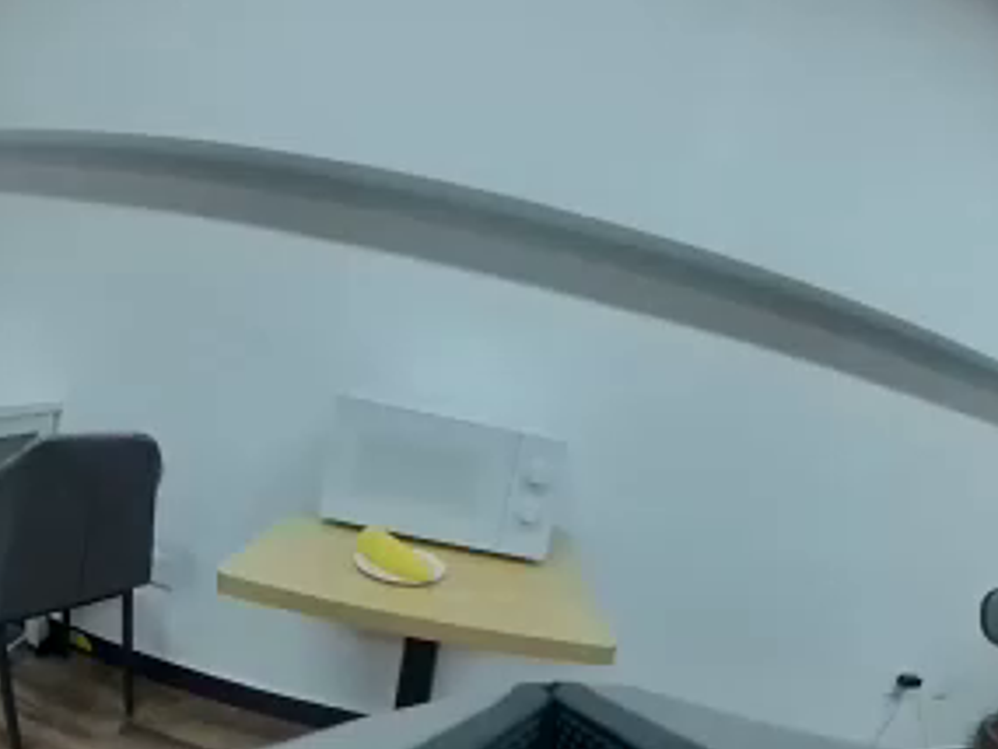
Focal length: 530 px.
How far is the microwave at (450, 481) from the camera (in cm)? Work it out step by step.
Actual size ≈ 45.1 cm
Endpoints: (326, 456), (556, 503)
Size in pixels = √((556 − 326)² + (503 − 456)²) = 235 px
Depth = focal length × actual size ÷ size in pixels = 530 × 45.1 ÷ 235 = 101.7 cm
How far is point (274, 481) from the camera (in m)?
1.294
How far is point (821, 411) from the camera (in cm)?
135.0
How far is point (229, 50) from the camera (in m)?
1.015
